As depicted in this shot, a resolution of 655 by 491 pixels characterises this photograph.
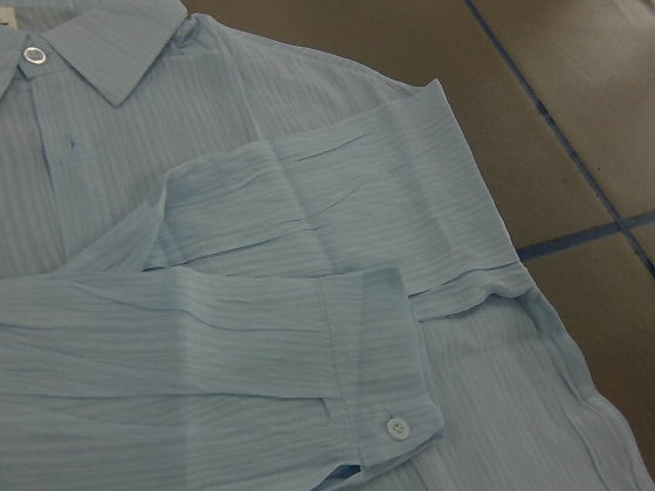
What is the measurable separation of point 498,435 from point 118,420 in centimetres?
21.2

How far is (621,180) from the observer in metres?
0.51

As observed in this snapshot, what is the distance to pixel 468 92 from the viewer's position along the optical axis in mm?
489

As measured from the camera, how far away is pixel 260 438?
25.9 cm

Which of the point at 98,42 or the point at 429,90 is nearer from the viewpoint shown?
the point at 98,42

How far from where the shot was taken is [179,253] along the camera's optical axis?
295 mm

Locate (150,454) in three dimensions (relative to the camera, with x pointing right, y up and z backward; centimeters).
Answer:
(-7.8, -9.2, -23.6)

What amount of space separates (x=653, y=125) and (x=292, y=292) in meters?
0.49

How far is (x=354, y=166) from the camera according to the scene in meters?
0.39

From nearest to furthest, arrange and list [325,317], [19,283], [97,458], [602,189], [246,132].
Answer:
[97,458]
[19,283]
[325,317]
[246,132]
[602,189]

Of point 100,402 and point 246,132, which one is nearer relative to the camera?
point 100,402

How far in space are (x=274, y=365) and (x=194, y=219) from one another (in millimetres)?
96

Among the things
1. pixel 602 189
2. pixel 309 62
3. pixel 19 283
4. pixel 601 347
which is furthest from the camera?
pixel 602 189

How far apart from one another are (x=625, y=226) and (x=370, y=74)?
256 mm

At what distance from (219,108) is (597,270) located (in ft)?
1.03

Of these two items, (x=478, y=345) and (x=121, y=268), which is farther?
(x=478, y=345)

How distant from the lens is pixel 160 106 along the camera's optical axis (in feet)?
1.13

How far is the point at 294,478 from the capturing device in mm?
255

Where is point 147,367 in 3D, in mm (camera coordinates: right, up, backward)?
(-85, -58, -254)

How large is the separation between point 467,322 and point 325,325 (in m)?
0.10

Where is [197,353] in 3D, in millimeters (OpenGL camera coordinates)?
(-65, -54, -267)

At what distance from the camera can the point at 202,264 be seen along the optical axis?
29.7 centimetres

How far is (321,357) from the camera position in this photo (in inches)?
11.48
